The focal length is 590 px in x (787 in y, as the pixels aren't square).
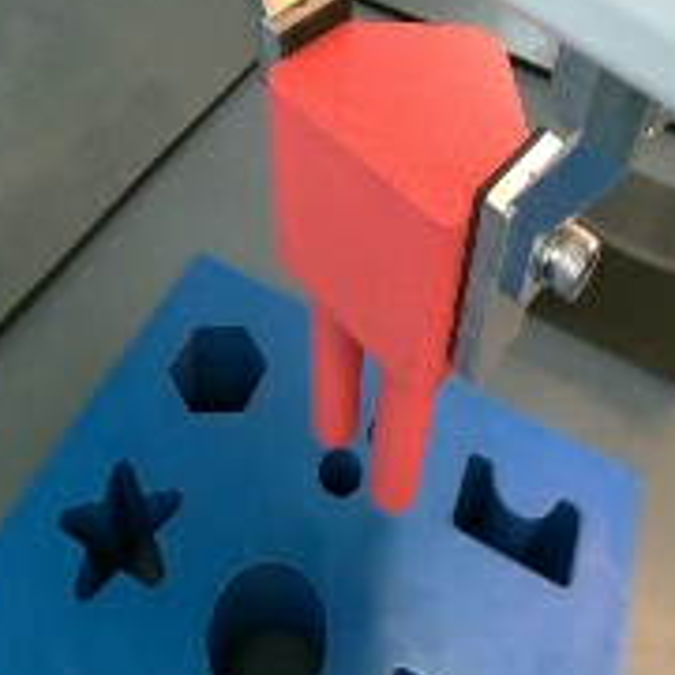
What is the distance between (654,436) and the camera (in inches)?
12.95

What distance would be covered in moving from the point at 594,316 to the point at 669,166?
0.191 metres

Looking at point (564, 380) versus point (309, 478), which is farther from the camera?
point (564, 380)

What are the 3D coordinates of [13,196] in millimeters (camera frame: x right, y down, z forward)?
(-186, -60, 342)

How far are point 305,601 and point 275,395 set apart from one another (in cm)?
6.9

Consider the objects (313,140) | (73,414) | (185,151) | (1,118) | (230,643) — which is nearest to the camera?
(313,140)

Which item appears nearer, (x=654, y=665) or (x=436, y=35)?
(x=436, y=35)

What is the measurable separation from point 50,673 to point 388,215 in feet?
0.548

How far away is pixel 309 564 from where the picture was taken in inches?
8.75

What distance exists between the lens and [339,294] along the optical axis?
0.142m

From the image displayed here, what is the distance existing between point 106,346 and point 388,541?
19.3cm

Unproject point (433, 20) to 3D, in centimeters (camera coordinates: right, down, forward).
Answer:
(9.0, -22.2, 55.6)

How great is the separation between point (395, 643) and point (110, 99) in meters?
0.322

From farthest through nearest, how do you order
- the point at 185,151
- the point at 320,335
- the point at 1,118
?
1. the point at 185,151
2. the point at 1,118
3. the point at 320,335

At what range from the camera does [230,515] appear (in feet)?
0.756

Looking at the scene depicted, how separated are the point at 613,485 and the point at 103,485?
21.4cm

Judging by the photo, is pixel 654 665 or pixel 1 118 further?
pixel 1 118

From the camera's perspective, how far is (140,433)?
0.248 m

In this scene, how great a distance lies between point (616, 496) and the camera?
247 mm

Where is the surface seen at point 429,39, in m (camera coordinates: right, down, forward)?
(0.022, -0.053, 0.141)

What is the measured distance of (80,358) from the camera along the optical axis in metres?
0.330

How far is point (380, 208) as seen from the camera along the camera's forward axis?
12.0cm

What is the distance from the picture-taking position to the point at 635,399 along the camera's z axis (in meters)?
0.343
